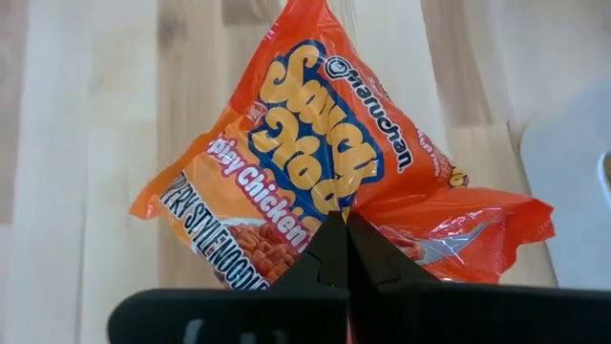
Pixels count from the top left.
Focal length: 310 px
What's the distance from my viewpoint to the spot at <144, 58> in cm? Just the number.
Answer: 20
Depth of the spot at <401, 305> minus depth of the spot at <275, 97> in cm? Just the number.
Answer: -7
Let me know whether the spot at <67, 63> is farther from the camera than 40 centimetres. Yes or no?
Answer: No
